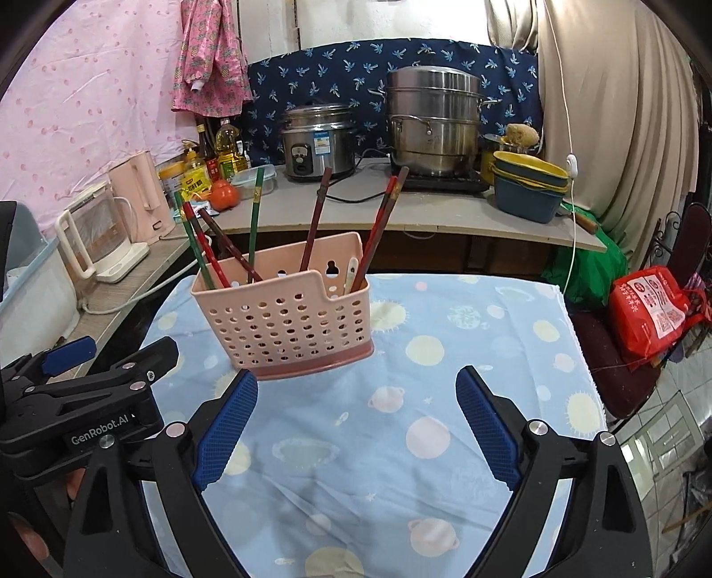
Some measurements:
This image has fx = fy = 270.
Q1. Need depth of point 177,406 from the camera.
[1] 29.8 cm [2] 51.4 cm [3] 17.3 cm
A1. 1

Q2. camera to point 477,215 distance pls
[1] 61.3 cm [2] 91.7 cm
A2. 1

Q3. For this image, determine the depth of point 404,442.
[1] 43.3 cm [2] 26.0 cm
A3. 2

